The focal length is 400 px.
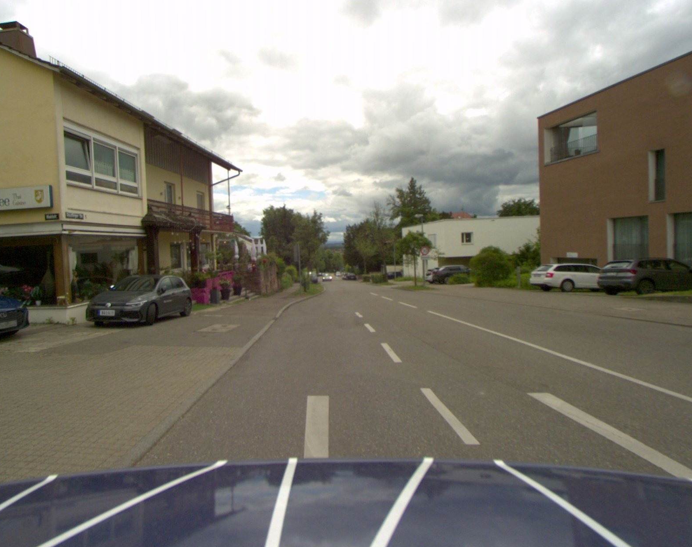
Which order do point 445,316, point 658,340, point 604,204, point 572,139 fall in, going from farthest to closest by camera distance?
point 572,139, point 604,204, point 445,316, point 658,340

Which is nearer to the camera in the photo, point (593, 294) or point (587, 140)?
point (593, 294)

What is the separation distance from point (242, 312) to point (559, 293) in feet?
52.8

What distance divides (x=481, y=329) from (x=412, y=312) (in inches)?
172

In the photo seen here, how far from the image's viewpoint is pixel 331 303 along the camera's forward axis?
1967cm

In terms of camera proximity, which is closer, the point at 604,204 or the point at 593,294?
the point at 593,294

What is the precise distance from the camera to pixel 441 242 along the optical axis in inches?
2117

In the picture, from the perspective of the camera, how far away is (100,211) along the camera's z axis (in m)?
11.9

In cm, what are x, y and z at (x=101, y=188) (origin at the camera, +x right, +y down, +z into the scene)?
(-807, -276, 1208)

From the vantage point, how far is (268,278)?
2886cm

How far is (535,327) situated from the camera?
36.1 ft

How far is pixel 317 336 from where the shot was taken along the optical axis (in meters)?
9.95

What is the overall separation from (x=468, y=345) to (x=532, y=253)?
40469mm

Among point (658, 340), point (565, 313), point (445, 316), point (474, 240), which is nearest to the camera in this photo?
point (658, 340)

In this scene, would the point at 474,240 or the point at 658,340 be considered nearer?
the point at 658,340

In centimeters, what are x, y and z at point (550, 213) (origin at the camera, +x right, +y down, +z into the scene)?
(1329, -408, 2865)

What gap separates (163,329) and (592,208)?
24998 mm

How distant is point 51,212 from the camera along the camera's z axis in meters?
10.0

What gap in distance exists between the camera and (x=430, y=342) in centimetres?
871

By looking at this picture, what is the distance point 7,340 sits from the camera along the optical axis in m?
8.65

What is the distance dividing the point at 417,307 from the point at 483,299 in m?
5.55

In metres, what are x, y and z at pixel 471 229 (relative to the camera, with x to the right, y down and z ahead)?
(14.91, -5.44, 51.94)

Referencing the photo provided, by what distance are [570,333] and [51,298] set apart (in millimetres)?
13641
